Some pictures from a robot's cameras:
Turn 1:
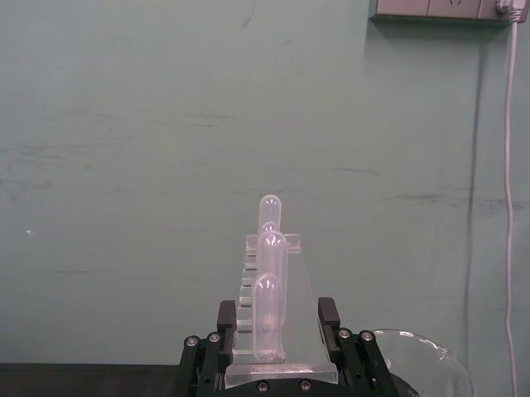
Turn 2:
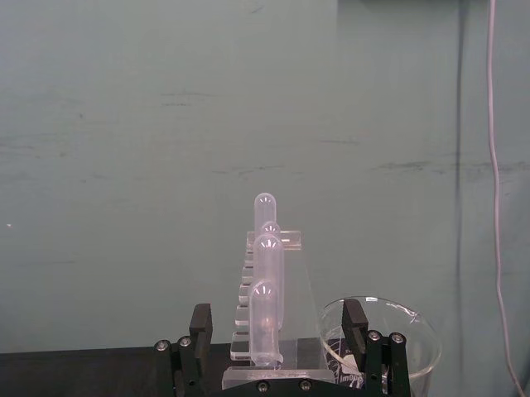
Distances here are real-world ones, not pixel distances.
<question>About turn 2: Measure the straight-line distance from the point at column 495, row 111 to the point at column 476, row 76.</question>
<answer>The straight-line distance between the point at column 495, row 111 and the point at column 476, row 76 is 7.8 cm.</answer>
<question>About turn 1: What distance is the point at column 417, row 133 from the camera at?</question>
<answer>The camera is separated from the point at column 417, row 133 by 59.8 cm.</answer>
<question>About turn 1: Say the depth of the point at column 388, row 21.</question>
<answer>The point at column 388, row 21 has a depth from the camera of 55.2 cm.</answer>
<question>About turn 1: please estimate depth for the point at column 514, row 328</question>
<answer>The estimated depth of the point at column 514, row 328 from the camera is 75.0 cm.</answer>
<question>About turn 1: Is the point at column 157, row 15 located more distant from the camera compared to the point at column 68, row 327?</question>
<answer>nope</answer>
